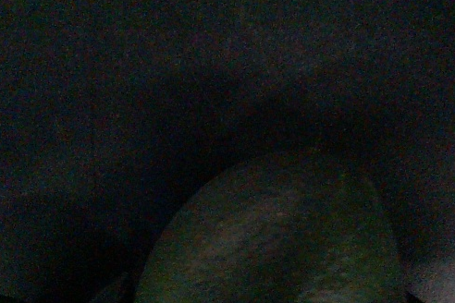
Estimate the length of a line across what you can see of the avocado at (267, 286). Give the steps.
Real size ≈ 5.3 cm
Edges: (138, 286), (402, 286)
Size in pixels = 402 - 138 = 264 px
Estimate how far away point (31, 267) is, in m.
0.126
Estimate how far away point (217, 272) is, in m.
0.066
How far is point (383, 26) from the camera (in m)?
0.095
